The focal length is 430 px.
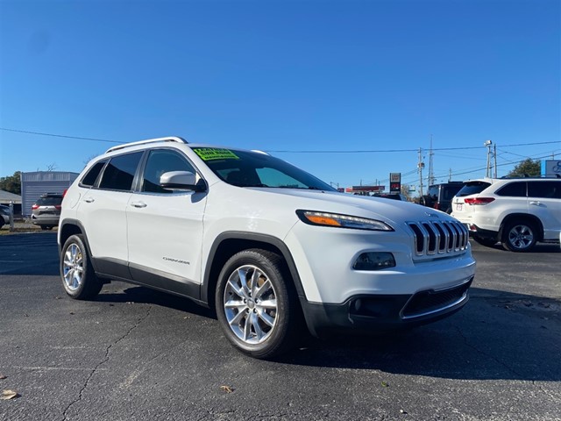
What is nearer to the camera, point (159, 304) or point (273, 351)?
point (273, 351)

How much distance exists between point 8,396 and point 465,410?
9.53 ft

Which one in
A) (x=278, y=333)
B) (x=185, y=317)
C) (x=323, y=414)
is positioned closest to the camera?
(x=323, y=414)

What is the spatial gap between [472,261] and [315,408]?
194 cm

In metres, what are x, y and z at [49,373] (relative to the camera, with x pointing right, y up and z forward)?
(-1.70, -1.20, 3.20)

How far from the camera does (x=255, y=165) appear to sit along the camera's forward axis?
446 cm

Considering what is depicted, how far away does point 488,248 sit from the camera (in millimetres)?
11133

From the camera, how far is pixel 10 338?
3977 millimetres

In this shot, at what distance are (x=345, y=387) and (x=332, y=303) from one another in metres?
0.59

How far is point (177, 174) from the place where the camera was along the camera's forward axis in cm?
370

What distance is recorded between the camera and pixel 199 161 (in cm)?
406

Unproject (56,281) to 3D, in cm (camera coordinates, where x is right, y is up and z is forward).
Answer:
(-341, -109, 660)

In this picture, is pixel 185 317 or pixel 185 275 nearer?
pixel 185 275

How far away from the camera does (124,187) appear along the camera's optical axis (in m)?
4.80

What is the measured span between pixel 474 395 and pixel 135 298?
162 inches

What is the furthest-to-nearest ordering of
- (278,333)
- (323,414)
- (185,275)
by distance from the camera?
(185,275) > (278,333) > (323,414)

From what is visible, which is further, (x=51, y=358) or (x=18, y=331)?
(x=18, y=331)

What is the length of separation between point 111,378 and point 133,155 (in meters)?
2.56

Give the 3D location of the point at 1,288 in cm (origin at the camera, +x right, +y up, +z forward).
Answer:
(-391, -110, 609)

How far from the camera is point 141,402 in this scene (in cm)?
276

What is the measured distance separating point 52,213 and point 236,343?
58.0 ft

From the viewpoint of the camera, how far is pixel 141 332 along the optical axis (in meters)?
4.11

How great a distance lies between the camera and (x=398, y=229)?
3.07 m
